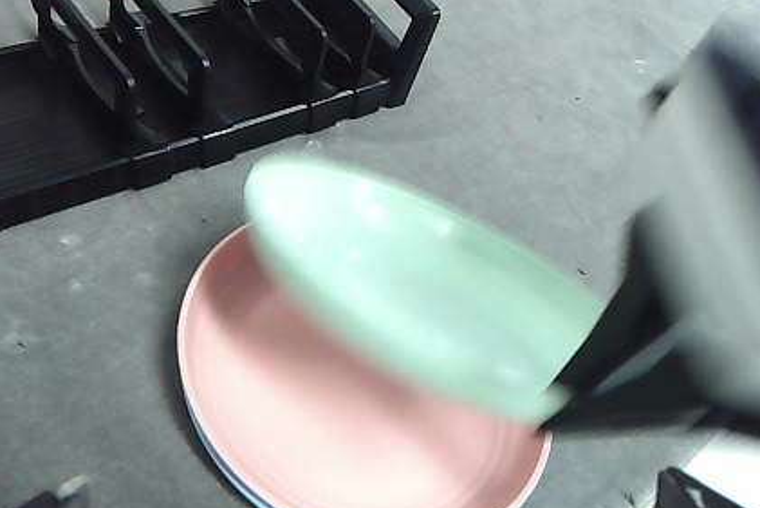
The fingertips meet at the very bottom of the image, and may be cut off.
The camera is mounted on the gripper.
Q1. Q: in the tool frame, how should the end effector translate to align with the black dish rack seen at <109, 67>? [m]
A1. left 0.141 metres, up 0.034 metres

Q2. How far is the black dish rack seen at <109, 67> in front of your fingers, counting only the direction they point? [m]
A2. 0.343 metres

